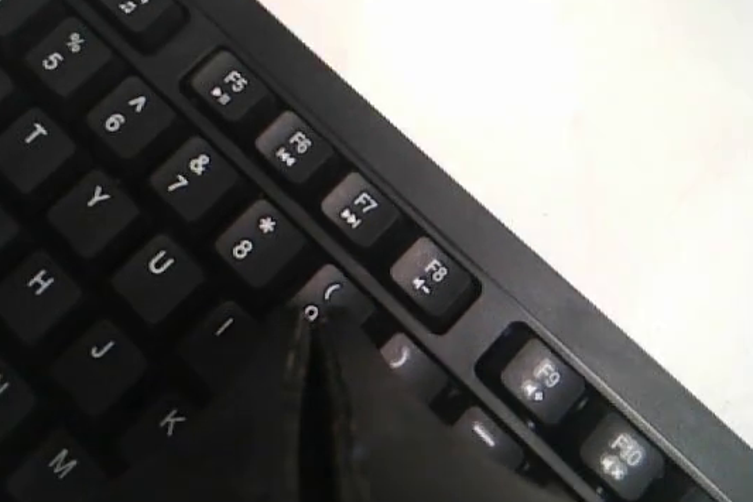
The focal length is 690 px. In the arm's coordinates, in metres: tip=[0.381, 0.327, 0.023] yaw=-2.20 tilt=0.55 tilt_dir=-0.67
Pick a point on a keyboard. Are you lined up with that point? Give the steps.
Keyboard: pixel (109, 168)
Where the gripper would land: (305, 389)
Gap right in the image ~ -0.041 m
Gap up in the image ~ 0.043 m
Image right, in the arm's axes = (cos(yaw), sin(yaw)) = (cos(-2.20), sin(-2.20)) = (-0.589, -0.808)
Image up, in the arm's axes = (-sin(yaw), cos(yaw)) = (0.808, -0.589)
Move = gap right * image right + gap up * image up = -0.041 * (-0.589, -0.808) + 0.043 * (0.808, -0.589) = (0.059, 0.008) m
New position = tip + move = (0.381, 0.327) + (0.059, 0.008) = (0.440, 0.335) m
Length of the move = sqrt(0.059**2 + 0.008**2) = 0.060 m
Lined up (within 0.02 m)? 0.060 >= 0.02, so no
